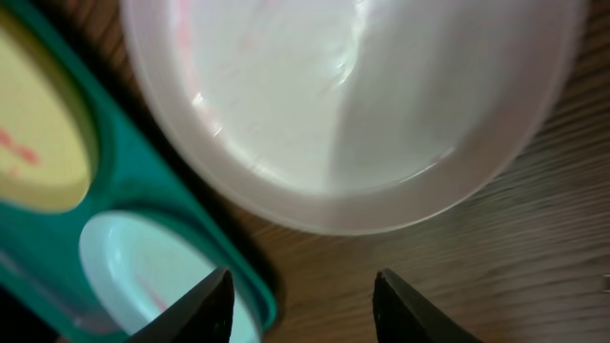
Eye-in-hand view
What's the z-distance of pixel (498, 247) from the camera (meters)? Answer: 0.169 meters
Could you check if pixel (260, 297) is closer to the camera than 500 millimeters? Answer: yes
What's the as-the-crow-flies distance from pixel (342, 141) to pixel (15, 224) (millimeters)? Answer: 385 millimeters
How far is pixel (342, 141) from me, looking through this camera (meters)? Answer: 0.164 meters
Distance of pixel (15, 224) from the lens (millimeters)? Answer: 336 millimeters
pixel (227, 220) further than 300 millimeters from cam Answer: no
